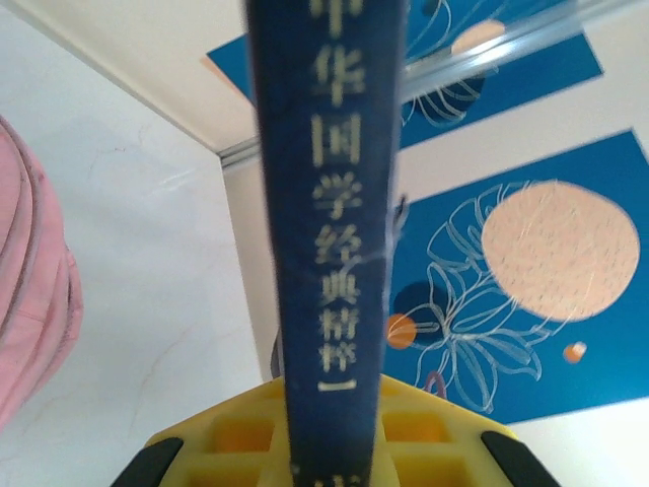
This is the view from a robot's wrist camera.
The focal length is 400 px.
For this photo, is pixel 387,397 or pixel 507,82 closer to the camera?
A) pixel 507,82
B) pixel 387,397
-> B)
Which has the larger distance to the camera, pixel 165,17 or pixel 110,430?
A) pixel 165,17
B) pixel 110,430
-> A)
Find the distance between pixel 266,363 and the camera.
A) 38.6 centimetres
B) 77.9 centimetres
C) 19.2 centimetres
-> B)
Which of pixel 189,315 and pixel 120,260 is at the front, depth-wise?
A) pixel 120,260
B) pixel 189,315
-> A)
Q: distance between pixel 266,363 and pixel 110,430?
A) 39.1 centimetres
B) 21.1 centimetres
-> A)
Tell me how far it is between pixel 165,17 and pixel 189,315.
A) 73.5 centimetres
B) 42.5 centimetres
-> B)
